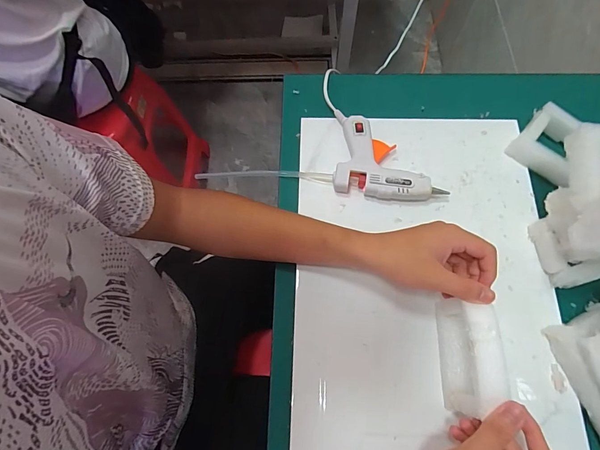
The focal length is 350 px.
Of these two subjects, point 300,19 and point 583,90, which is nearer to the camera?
point 583,90

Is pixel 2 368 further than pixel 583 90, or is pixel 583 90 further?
pixel 583 90

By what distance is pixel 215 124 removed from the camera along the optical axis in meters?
1.305

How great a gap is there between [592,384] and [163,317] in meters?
0.467

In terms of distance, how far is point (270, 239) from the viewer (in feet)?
1.267

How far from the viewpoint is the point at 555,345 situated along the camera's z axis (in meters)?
0.369

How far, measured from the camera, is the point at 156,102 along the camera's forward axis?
3.288ft

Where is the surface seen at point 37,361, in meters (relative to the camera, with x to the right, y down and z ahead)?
(-0.165, 0.086, 0.219)

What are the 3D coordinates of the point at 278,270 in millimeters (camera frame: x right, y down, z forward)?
(-26, 57, 429)

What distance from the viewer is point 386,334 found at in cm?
39.7

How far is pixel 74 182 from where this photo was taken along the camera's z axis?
0.285m

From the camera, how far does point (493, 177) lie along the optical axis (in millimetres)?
452

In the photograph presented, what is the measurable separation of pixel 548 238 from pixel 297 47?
1.102m

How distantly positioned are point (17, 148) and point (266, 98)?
3.928 feet

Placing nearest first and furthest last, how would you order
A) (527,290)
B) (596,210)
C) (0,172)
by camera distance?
(0,172), (596,210), (527,290)

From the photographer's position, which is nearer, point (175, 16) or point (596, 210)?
point (596, 210)

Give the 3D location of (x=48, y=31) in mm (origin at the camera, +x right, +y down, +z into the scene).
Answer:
(-425, -327, 588)

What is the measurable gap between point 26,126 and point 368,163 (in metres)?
0.340

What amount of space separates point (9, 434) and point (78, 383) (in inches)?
2.69

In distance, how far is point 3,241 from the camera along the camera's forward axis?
0.724ft

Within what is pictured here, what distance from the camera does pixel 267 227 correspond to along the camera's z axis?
0.386m

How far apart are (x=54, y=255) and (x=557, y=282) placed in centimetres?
49.3

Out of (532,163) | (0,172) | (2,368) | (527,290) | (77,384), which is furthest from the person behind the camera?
(532,163)
